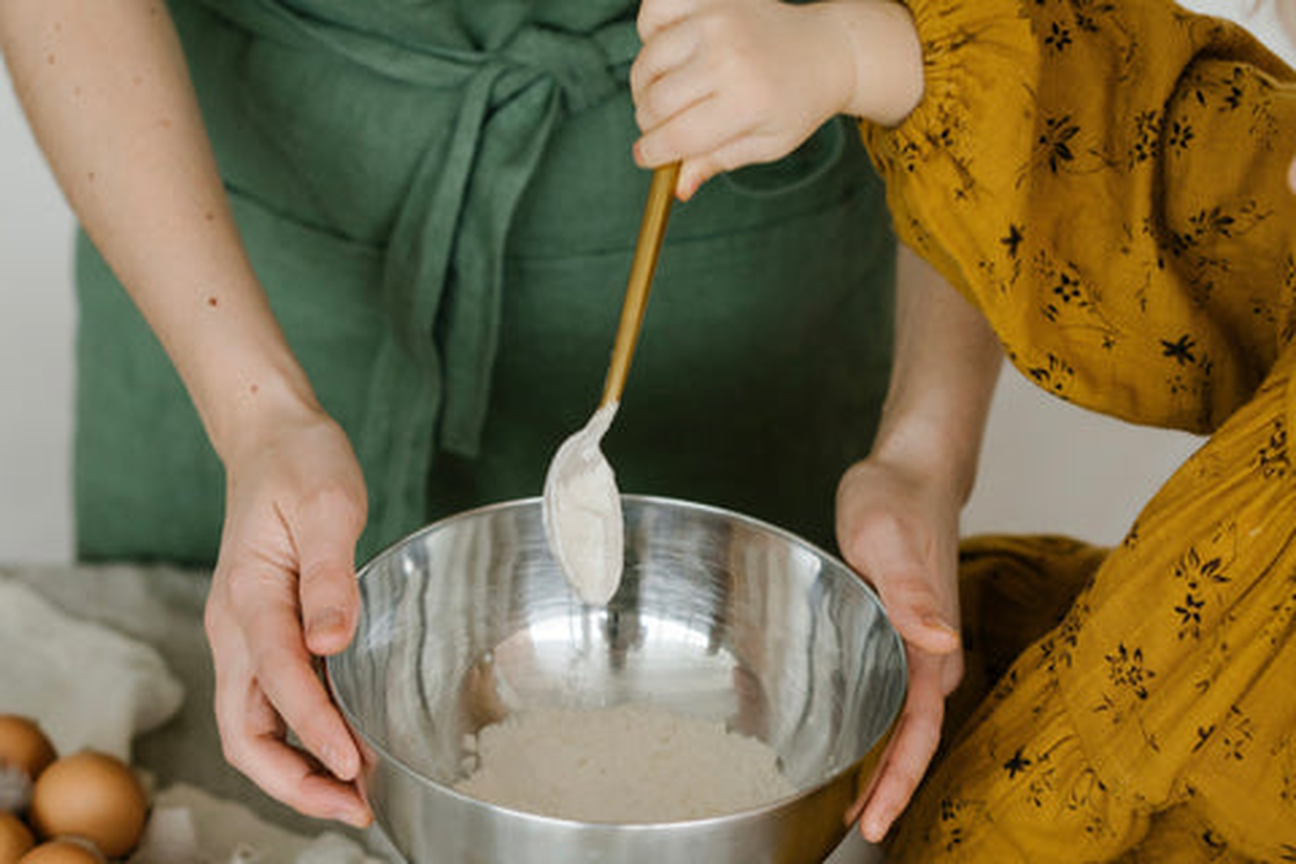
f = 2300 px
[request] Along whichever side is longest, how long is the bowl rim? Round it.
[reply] It's about 24 cm long.
